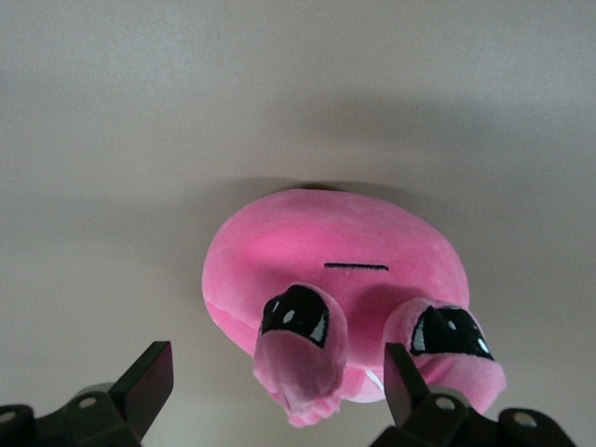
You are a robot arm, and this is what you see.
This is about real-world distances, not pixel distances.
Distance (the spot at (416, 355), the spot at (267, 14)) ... 24.3 centimeters.
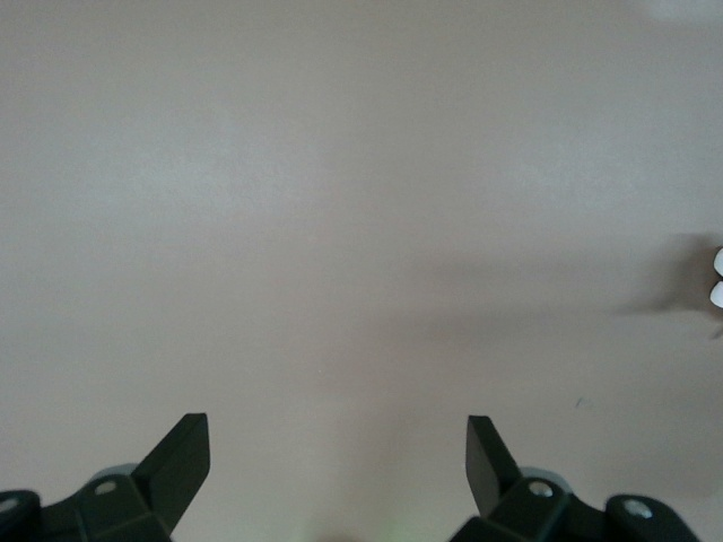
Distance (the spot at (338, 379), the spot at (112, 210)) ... 41.2 centimeters.
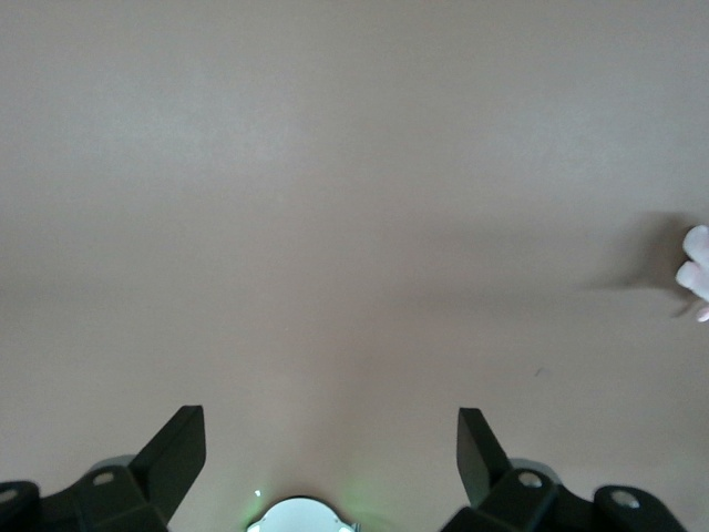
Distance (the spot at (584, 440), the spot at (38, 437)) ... 91.8 centimeters.
